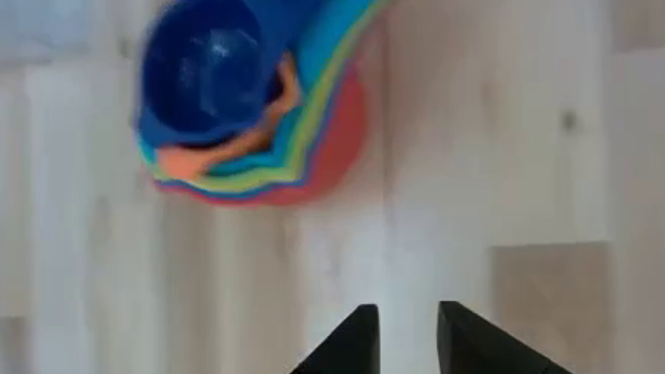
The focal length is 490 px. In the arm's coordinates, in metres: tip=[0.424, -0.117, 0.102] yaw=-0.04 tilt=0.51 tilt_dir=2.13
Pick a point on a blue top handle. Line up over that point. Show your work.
Blue top handle: at (225, 31)
Spot straight below the gripper: (461, 299)
Gap right in the picture ≈ -0.075 m
Gap up in the picture ≈ 0.100 m
Picture right, in the arm's axes = (cos(yaw), sin(yaw)) = (cos(-0.04), sin(-0.04)) = (0.999, -0.040)
Picture up, in the arm's axes = (-sin(yaw), cos(yaw)) = (0.040, 0.999)
Move = gap right × picture right + gap up × picture up = -0.075 × (0.999, -0.040) + 0.100 × (0.040, 0.999) = (-0.071, 0.103) m
New position = tip + move = (0.424, -0.117) + (-0.071, 0.103) = (0.353, -0.014) m
Distance to move = √((-0.071)² + 0.103²) = 0.125 m
Lined up to begin with (within 0.02 m)? 0.125 ≥ 0.02, so no
